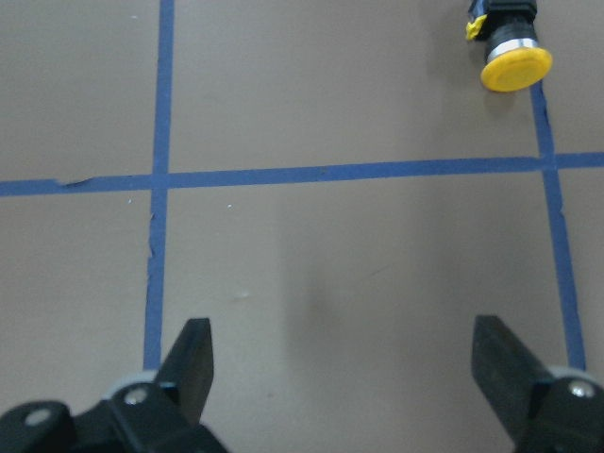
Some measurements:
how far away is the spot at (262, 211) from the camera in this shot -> 265 mm.
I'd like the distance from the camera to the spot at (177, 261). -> 259 mm.
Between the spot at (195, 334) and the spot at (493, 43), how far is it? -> 241 mm.
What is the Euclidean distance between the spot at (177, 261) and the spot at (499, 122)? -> 216 mm.
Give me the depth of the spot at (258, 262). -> 259 mm.
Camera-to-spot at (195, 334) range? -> 134 mm.
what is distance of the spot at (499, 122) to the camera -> 278 mm.
